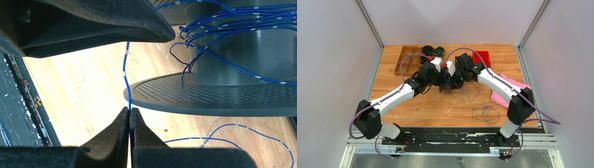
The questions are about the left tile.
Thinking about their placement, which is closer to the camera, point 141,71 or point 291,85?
point 291,85

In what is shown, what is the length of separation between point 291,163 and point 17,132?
0.43 m

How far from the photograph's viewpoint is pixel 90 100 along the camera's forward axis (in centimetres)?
31.3

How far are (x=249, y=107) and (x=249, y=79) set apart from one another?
4.9 cm

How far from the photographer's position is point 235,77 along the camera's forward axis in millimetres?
139

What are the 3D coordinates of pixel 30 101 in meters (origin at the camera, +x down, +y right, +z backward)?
(0.031, -0.204, -0.342)

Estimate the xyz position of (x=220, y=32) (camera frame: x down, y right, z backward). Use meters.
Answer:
(-0.034, 0.048, -0.138)

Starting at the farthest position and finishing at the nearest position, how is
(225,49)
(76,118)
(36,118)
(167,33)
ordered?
1. (36,118)
2. (76,118)
3. (225,49)
4. (167,33)

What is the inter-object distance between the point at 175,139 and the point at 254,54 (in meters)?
0.20

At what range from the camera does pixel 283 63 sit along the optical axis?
134 mm

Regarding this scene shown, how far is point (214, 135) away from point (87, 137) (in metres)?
0.19

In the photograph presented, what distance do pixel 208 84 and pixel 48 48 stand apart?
109mm

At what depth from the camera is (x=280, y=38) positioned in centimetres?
13.3

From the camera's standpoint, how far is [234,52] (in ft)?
0.45

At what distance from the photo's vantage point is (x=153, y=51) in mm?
285

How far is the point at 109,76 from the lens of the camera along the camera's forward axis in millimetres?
302

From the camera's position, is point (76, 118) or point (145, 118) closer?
point (145, 118)

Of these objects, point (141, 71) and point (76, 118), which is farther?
point (76, 118)

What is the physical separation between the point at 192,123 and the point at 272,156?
0.11 m

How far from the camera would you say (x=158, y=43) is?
0.28 meters

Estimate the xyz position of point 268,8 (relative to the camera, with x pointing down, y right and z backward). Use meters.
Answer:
(-0.046, 0.073, -0.127)

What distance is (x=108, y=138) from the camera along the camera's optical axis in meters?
0.09

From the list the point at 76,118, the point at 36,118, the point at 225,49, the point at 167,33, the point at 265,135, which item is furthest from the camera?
the point at 36,118
